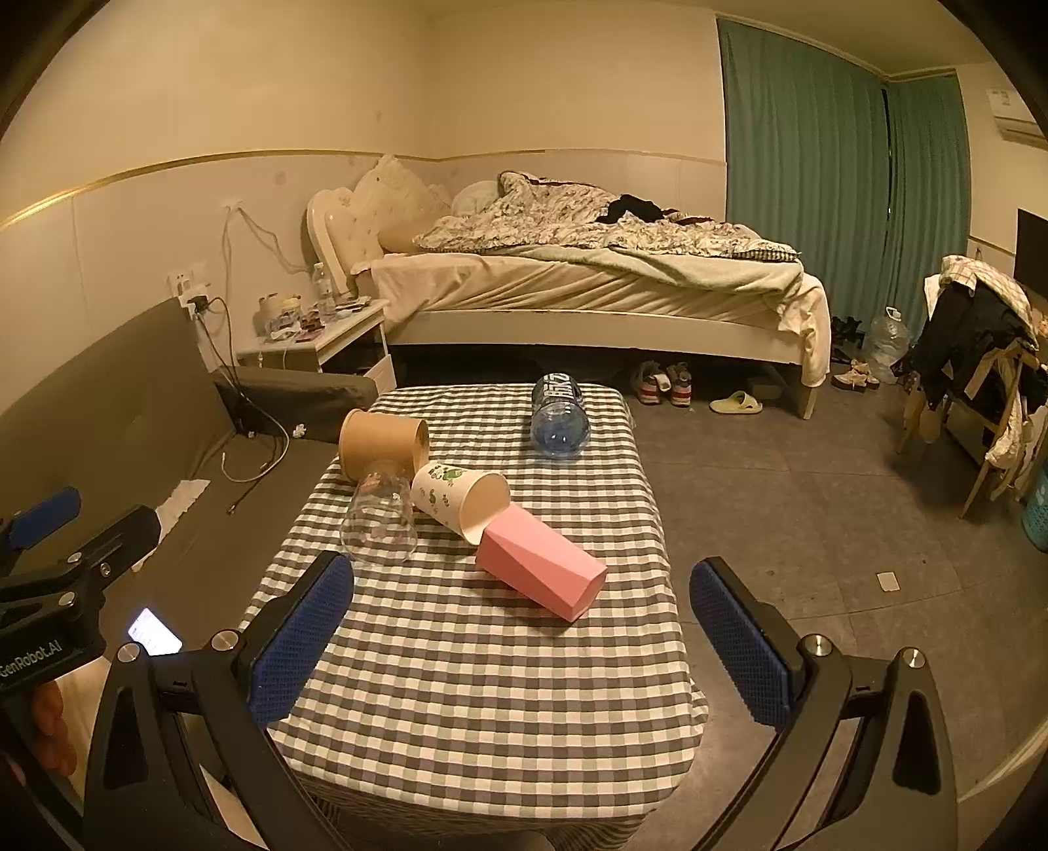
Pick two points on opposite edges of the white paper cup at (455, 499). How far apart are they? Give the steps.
Physical size: about 5.9 cm
Endpoints: (440, 522), (475, 470)
Apparent size = sqrt((475 - 440)^2 + (522 - 470)^2) = 63 px
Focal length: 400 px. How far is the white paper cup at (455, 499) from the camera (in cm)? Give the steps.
Depth = focal length * physical size / apparent size = 400 * 5.9 / 63 = 37.5 cm
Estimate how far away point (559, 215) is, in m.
1.708
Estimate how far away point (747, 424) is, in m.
1.454
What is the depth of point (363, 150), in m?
1.605
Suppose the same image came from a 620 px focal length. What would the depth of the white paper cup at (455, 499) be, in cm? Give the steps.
Depth = focal length * physical size / apparent size = 620 * 5.9 / 63 = 58.1 cm
